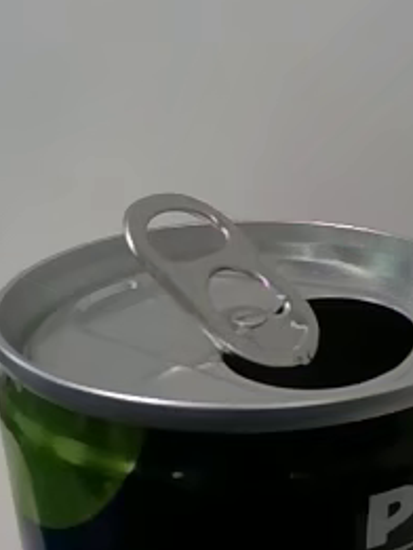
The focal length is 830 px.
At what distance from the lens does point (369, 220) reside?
0.567 m

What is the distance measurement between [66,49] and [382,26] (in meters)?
0.330

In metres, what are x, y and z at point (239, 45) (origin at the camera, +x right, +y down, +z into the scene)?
(0.024, -0.168, 0.615)

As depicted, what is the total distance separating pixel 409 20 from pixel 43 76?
15.47 inches

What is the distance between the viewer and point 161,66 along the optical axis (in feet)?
2.221

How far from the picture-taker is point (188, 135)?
67.4 centimetres

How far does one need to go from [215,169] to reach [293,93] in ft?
0.325

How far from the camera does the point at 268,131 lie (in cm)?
61.3

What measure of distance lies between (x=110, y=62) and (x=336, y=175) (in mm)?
246

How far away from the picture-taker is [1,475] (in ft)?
2.792

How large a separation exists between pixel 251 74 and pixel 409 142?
140 millimetres

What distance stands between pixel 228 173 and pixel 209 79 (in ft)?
0.240

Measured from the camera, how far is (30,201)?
33.76 inches

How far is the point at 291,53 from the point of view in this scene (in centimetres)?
58.3

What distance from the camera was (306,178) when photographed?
59.9 centimetres

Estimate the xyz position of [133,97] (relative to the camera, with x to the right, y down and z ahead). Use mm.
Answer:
(-60, -148, 709)

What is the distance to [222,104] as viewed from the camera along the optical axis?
0.640 meters

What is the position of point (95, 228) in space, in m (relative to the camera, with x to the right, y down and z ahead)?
(-0.103, -0.043, 0.788)
